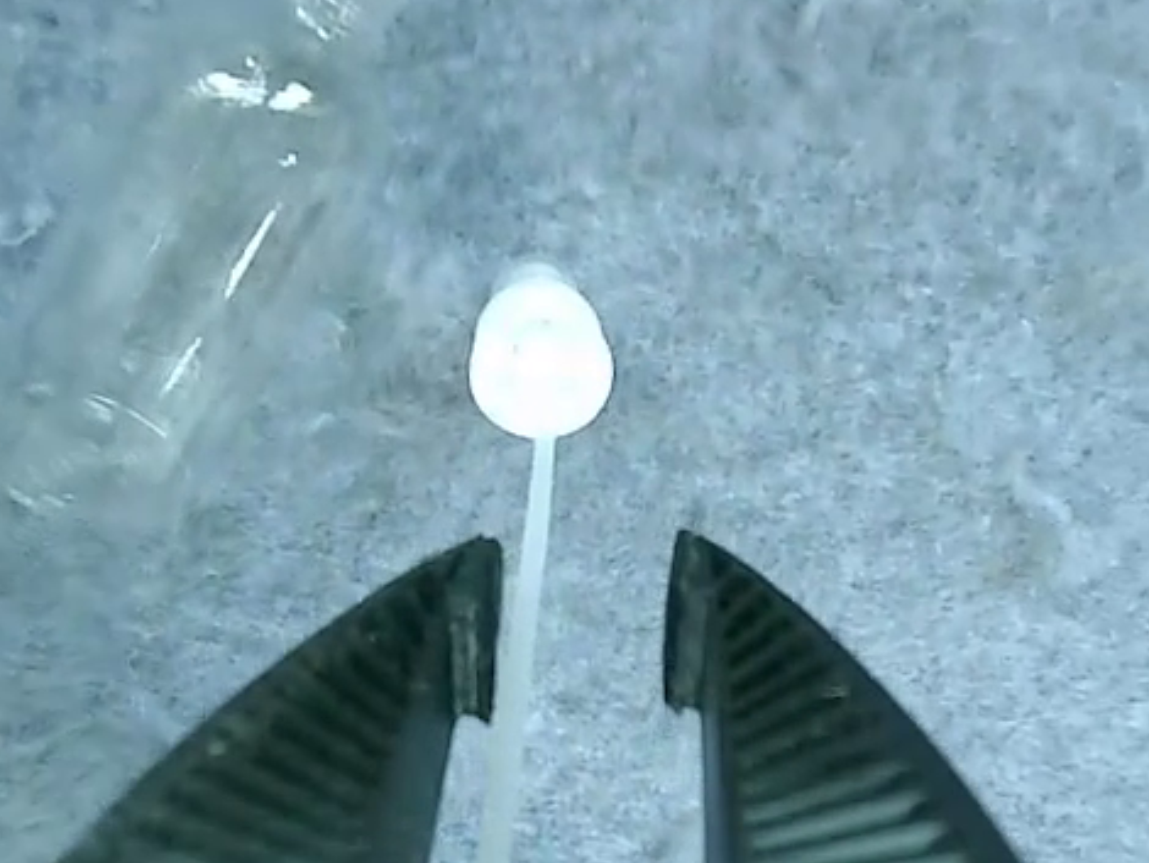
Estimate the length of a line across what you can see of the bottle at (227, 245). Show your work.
Real size ≈ 4.6 cm
Edges: (89, 168), (311, 292)
Size in pixels = √((311 - 89)² + (292 - 168)²) = 254 px
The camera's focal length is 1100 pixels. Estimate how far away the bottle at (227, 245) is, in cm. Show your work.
Distance from the camera = focal length × real size / size in pixels = 1100 × 4.6 / 254 = 19.9 cm
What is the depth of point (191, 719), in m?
0.255
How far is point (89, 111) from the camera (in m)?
0.204
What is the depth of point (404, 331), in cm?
21.8
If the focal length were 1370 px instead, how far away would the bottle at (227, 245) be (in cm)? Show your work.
Distance from the camera = focal length × real size / size in pixels = 1370 × 4.6 / 254 = 24.8 cm
